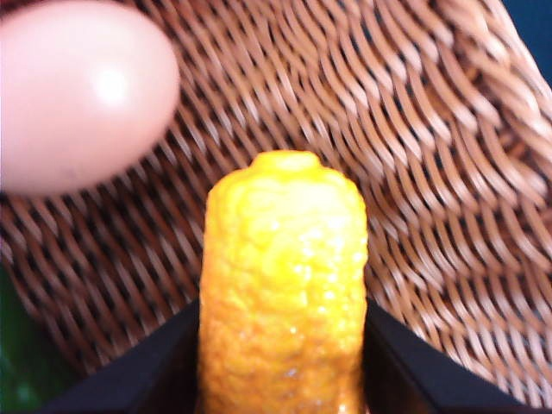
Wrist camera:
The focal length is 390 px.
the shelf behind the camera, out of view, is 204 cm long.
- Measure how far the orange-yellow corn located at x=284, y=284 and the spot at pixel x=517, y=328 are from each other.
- 0.085 m
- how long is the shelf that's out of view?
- 204 cm
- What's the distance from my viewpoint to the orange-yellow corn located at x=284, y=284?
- 0.079 m
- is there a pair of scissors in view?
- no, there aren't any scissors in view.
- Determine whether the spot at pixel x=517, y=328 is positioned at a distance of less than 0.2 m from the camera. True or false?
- true
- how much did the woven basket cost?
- i can't tell its price from a photo.
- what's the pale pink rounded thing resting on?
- the woven wicker surface
